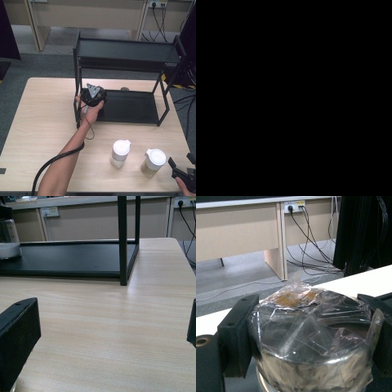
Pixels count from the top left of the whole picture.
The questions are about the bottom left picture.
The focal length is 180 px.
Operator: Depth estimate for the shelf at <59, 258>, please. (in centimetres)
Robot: 40 centimetres
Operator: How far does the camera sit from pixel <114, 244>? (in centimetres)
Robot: 45 centimetres
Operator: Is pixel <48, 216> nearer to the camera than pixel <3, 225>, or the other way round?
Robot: Pixel <3, 225>
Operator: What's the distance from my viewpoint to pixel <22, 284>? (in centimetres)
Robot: 32 centimetres
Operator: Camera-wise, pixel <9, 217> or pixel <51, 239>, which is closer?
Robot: Pixel <9, 217>
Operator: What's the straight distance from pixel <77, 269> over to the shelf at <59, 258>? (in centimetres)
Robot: 9 centimetres
